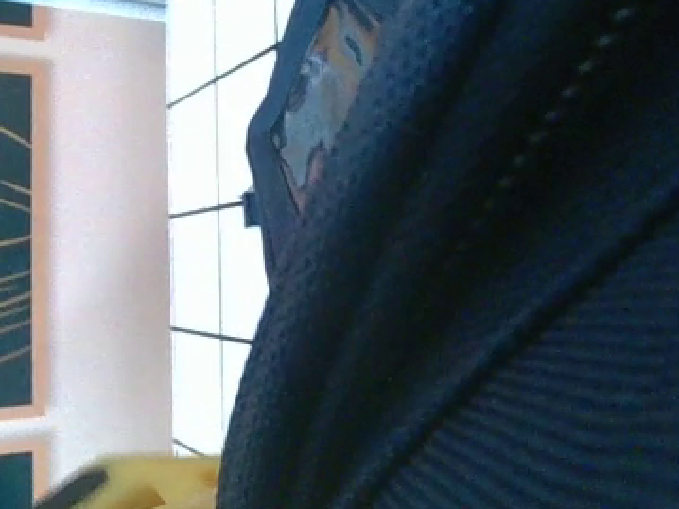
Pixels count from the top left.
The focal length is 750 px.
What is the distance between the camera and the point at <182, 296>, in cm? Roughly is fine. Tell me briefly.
64 centimeters or so.
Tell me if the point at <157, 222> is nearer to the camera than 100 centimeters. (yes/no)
Yes
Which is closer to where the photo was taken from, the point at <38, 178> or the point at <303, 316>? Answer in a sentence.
That would be the point at <303, 316>.
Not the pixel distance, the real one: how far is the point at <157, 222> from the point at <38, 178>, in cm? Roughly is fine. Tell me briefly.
Best guess: 12 centimeters.
